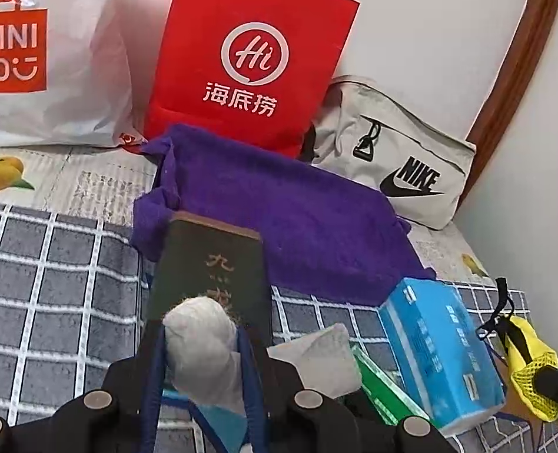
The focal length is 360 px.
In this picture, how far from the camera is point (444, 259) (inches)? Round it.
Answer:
22
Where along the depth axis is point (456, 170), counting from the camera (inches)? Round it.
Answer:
24
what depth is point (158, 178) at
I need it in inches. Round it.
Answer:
14
